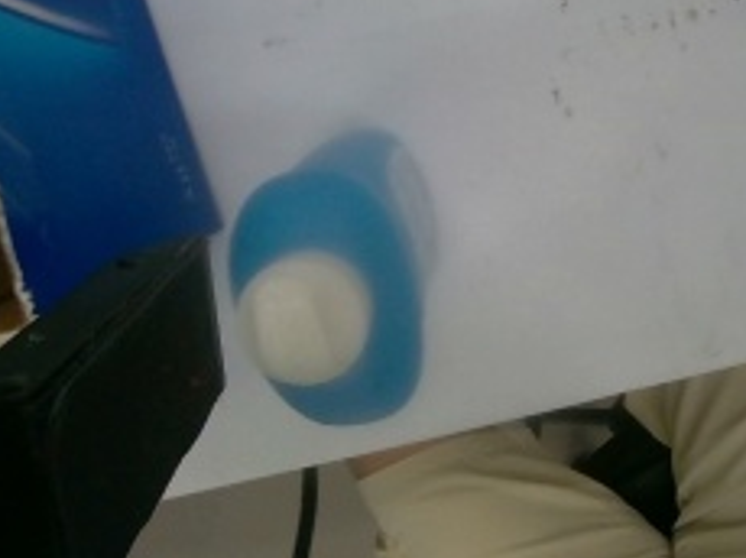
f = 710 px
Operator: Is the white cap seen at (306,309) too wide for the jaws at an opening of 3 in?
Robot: No
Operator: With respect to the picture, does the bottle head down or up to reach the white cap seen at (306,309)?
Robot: down
